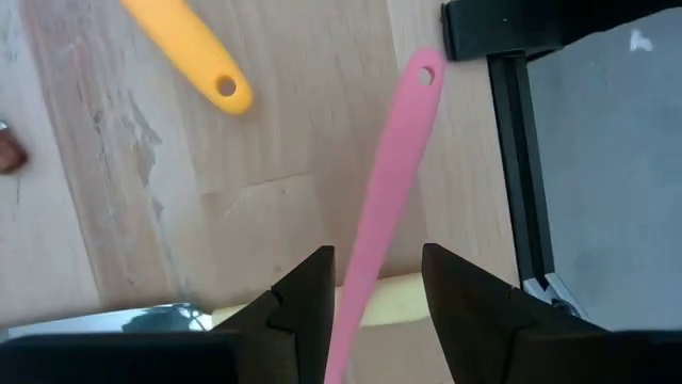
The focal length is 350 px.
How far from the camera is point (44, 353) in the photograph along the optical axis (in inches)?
1.42

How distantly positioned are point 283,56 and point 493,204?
0.395ft

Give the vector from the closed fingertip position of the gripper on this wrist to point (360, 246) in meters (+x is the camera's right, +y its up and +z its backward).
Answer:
(-0.004, -0.001, -0.024)

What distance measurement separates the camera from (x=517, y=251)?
17.4cm

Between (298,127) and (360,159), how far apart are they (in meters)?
0.03

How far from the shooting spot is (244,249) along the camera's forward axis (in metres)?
0.15

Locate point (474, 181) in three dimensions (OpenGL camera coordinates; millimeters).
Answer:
(64, 7, -167)

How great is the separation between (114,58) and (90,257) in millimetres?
80

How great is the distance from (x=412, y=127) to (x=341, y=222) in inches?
2.14

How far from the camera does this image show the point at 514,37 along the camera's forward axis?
15.7 cm

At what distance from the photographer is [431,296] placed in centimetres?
9.7

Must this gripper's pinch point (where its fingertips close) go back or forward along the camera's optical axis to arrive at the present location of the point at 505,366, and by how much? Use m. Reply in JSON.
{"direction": "back", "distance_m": 0.049}

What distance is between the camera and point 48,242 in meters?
0.13

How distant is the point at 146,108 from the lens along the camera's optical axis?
0.14 metres

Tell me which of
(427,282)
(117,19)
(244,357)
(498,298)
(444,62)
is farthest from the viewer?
(444,62)

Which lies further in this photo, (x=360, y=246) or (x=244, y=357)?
(x=360, y=246)

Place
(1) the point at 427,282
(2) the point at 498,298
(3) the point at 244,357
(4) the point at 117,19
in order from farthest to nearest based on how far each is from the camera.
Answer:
(4) the point at 117,19, (1) the point at 427,282, (2) the point at 498,298, (3) the point at 244,357

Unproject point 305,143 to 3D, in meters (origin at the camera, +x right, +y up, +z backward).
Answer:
(-0.017, 0.023, -0.151)

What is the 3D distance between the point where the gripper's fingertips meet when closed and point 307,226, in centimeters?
5.1

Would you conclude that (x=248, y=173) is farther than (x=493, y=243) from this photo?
No

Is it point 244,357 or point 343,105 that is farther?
point 343,105

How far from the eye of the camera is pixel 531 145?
6.75 inches

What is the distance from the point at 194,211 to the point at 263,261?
0.118 feet

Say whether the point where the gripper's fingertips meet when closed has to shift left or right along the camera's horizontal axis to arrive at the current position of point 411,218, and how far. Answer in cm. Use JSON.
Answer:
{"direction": "right", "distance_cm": 2.2}

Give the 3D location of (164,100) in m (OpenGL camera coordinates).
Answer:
(-0.073, 0.038, -0.139)

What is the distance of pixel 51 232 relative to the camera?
134 mm

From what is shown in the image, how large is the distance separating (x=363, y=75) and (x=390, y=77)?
1.2cm
